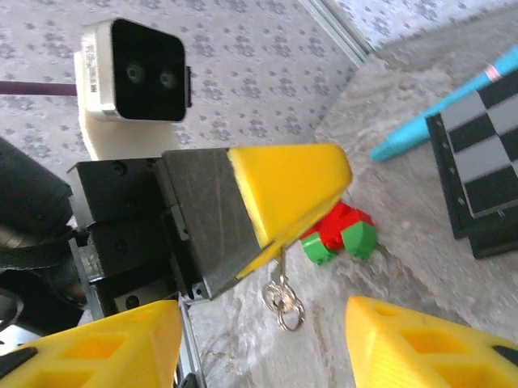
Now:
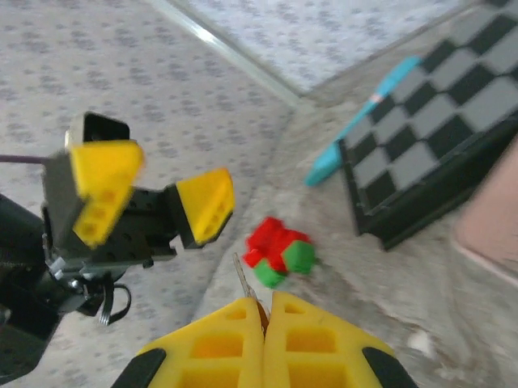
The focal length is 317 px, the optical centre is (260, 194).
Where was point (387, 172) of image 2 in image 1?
[507, 170]
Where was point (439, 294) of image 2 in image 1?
out of view
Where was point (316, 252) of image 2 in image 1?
[378, 237]
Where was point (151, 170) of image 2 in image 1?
[192, 110]
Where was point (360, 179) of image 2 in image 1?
[462, 171]
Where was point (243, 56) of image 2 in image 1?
out of view
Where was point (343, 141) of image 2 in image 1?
[438, 118]
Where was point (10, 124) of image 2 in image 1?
[47, 34]
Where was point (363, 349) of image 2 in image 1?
on the gripper
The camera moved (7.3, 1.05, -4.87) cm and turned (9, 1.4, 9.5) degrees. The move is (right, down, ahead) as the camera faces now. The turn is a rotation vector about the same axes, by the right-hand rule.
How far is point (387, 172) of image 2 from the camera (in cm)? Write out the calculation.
Match in image 1: (507, 170)
Lens distortion: small
Corrected for the turn = (507, 170) rotated by (-9, -1.4, -9.5) degrees = (490, 181)
Shift in x = 490 - 387 = 103 px
Pixels from centre = 490 - 260 = 230 px
Depth = (focal length * move right - pixels from centre * move ahead) / shift = (317 * 7.3 - 230 * (-4.87)) / 103 = (2314.1 - (-1120.1)) / 103 = 3434.2 / 103 = 33.3 cm
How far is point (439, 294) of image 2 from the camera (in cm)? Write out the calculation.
Match in image 1: out of view, so can't triangulate
Depth by eye ≈ 26.1 cm
